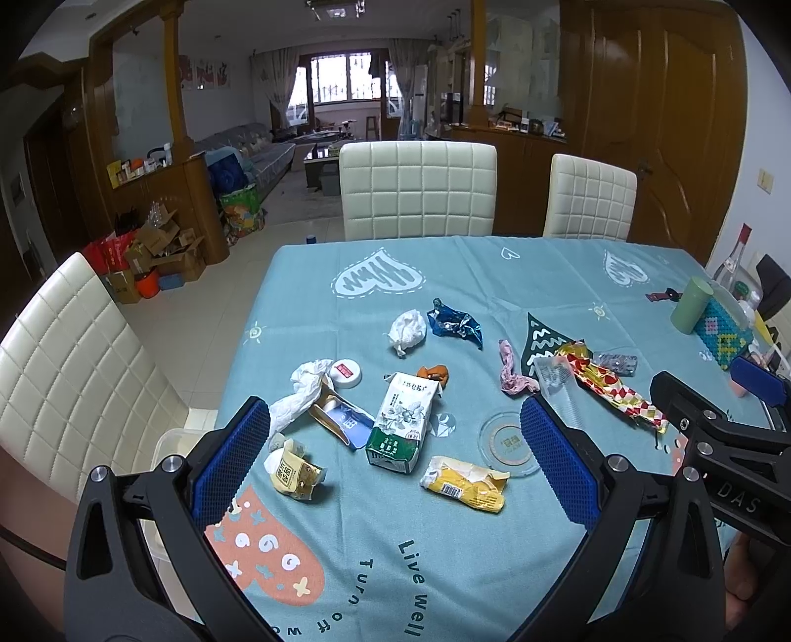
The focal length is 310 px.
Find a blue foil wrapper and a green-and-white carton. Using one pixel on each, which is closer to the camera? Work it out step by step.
Blue foil wrapper: pixel (446, 322), depth ≈ 43.6 cm
Green-and-white carton: pixel (396, 437), depth ≈ 28.3 cm
Compare the depths: 28.3 < 43.6
Answer: green-and-white carton
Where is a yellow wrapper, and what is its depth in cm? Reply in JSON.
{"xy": [476, 487], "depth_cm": 25.6}
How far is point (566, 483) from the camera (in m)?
0.069
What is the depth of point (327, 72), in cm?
427.8
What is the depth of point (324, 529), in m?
0.238
